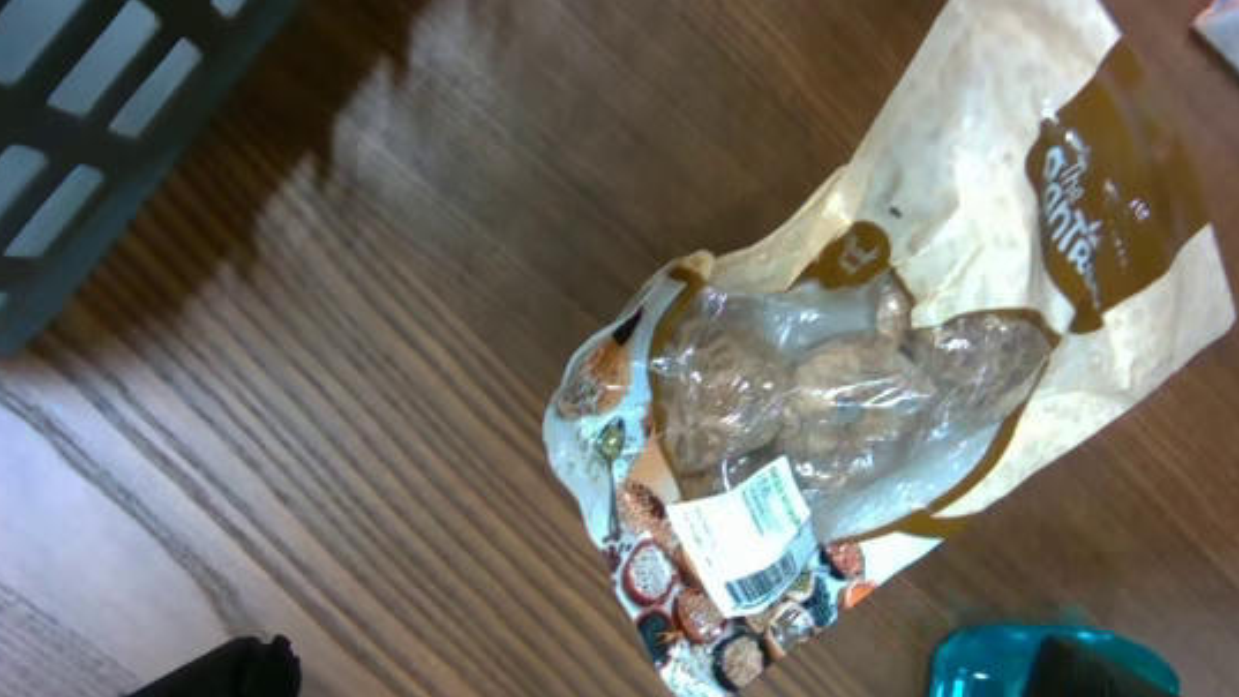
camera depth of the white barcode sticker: 21.7 centimetres
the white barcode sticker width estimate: 3.7 centimetres
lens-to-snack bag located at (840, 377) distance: 20.9 centimetres
